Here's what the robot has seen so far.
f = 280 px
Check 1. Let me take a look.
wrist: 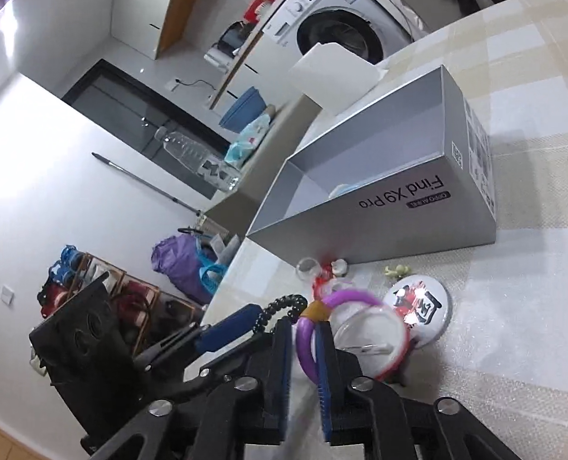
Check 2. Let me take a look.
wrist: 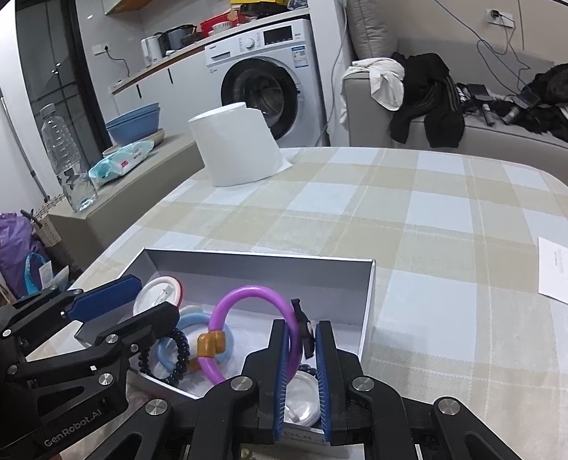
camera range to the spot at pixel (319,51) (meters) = 1.1
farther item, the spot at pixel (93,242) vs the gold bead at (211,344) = spot at pixel (93,242)
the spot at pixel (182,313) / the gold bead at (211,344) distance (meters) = 0.1
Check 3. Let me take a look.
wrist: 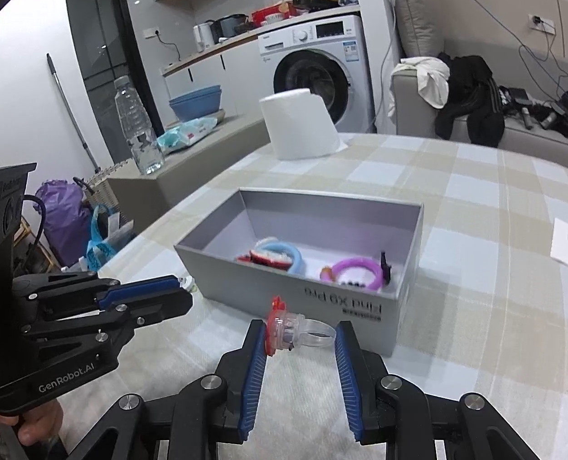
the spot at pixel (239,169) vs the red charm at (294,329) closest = red charm at (294,329)
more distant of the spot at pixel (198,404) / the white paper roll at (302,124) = white paper roll at (302,124)
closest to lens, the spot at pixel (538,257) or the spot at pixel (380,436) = spot at pixel (380,436)
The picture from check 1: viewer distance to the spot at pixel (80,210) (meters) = 1.2
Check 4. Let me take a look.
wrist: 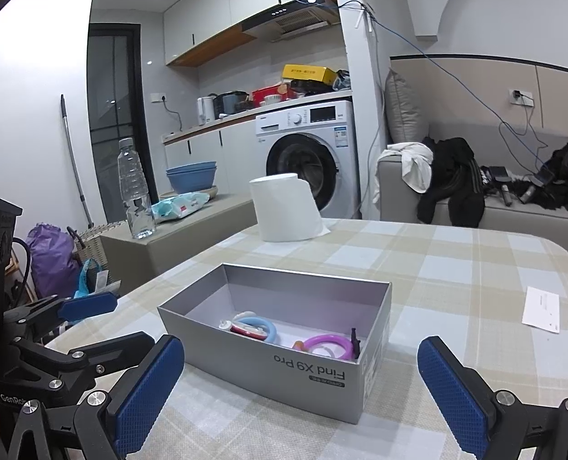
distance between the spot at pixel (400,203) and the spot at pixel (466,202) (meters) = 0.3
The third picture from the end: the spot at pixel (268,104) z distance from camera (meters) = 1.4
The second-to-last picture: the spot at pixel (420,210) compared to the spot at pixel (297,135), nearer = spot at pixel (420,210)
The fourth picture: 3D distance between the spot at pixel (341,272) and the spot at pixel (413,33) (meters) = 1.8
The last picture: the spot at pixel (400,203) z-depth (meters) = 1.1
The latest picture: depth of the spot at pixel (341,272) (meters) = 0.4
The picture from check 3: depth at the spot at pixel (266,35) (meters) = 1.3
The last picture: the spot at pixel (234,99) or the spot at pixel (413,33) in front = spot at pixel (413,33)
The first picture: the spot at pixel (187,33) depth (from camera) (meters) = 2.1
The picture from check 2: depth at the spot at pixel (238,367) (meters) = 0.2
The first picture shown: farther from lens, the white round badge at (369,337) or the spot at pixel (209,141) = spot at pixel (209,141)
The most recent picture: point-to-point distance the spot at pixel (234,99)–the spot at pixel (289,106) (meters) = 0.6
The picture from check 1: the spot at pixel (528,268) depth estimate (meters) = 0.1
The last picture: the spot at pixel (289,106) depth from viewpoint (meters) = 1.5
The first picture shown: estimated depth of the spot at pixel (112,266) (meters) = 1.2
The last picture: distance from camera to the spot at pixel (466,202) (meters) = 0.9
